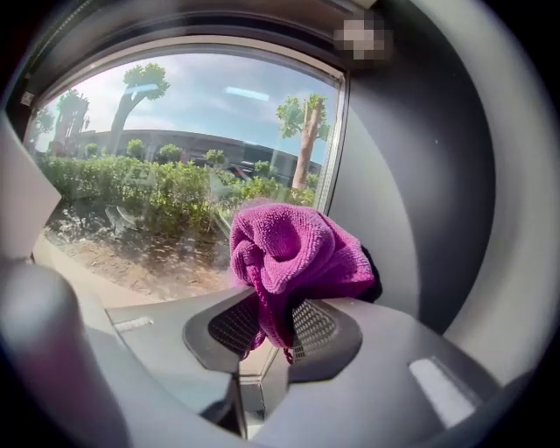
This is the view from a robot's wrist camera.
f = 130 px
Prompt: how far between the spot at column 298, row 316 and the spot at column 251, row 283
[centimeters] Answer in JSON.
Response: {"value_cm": 4.2}

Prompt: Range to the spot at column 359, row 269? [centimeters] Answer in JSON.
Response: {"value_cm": 7.4}

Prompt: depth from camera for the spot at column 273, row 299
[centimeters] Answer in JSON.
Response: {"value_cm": 8.4}

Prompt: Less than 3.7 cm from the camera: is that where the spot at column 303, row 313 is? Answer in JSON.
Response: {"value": false}

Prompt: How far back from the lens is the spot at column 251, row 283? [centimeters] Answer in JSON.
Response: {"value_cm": 8.9}

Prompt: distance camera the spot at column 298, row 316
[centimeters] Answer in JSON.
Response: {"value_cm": 8.2}

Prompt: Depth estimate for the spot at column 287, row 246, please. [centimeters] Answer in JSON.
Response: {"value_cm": 7.9}

